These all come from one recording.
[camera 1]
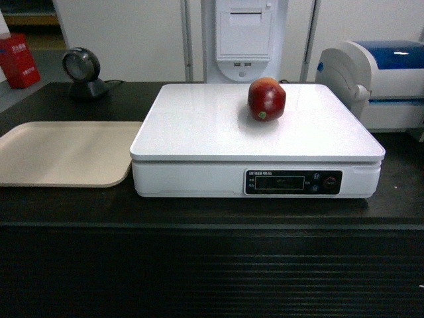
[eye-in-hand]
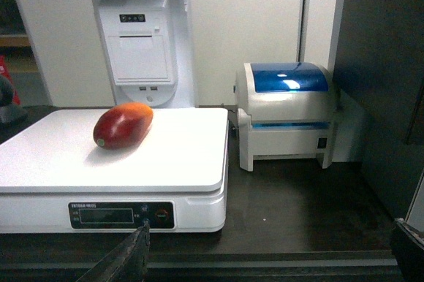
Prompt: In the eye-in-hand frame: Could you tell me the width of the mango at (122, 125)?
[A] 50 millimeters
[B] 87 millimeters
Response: [B] 87 millimeters

